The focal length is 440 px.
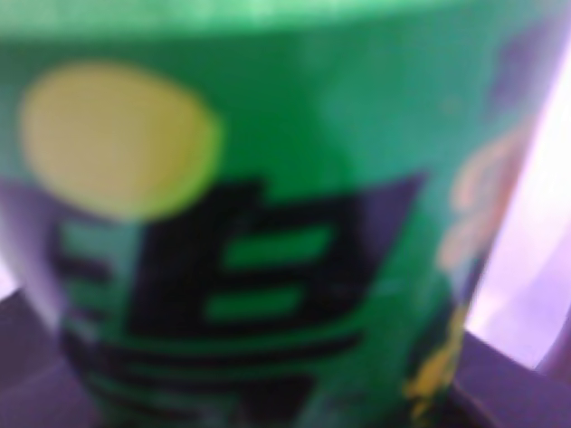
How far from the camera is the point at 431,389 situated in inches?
2.62

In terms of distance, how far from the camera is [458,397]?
62mm

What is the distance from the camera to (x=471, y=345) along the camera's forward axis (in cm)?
7.9

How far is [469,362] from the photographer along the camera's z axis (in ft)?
0.239

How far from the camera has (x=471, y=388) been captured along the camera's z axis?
6.5 cm

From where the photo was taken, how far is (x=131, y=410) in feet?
0.205
